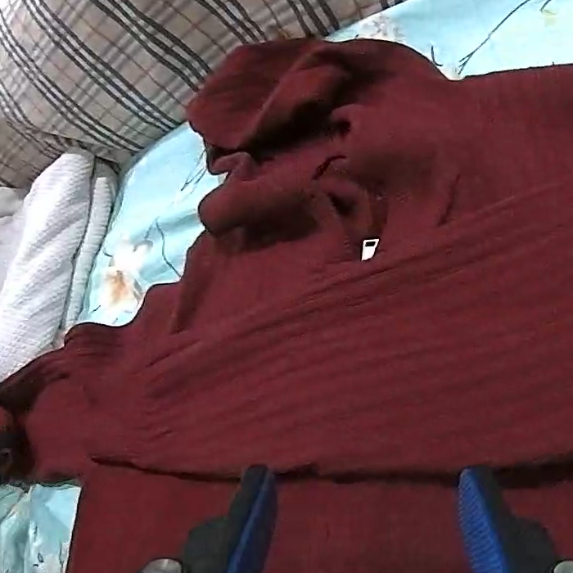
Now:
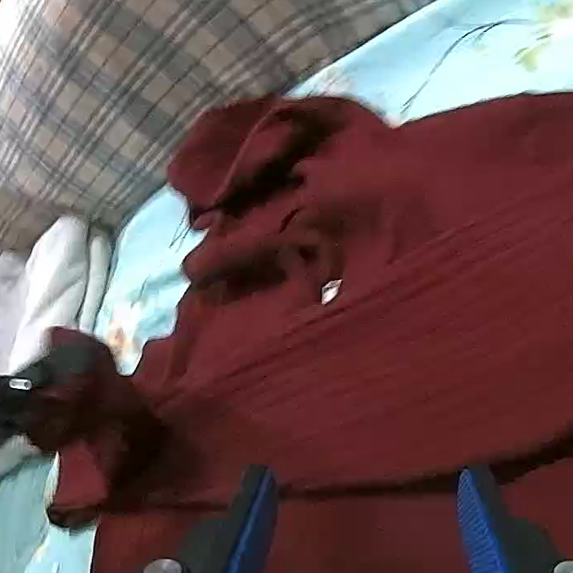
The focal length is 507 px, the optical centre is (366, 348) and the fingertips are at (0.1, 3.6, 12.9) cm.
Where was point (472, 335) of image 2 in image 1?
[537, 313]
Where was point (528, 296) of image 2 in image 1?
out of view
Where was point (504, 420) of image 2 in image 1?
[572, 412]
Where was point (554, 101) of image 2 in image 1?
out of view
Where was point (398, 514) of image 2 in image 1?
[432, 503]
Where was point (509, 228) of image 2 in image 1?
out of view
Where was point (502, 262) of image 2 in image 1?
[571, 238]
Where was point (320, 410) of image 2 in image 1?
[353, 381]
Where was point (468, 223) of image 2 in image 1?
[533, 191]
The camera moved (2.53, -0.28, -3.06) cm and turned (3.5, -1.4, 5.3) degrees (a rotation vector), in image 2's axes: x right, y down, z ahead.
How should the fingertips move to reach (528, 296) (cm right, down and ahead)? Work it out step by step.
Match in image 1: out of view, so can't triangulate
Depth ~ 21.1 cm
Right of the camera ~ 7.0 cm
Down from the camera ~ -2.2 cm
Offset = (right, down, depth) - fingertips = (7.0, -2.2, 21.1) - (0.1, 3.6, 12.9) = (6.9, -5.8, 8.2) cm
If I closed now, would that point be between the fingertips? no
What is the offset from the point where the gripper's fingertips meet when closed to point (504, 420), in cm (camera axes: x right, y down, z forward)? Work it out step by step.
Match in image 1: (572, 412)
Lens distortion: too large to triangulate
Depth ~ 19.1 cm
Right of the camera ~ 5.4 cm
Down from the camera ~ 2.8 cm
Offset = (right, down, depth) - fingertips = (5.4, 2.8, 19.1) - (0.1, 3.6, 12.9) = (5.3, -0.8, 6.2) cm
If I closed now, would that point be between the fingertips? no
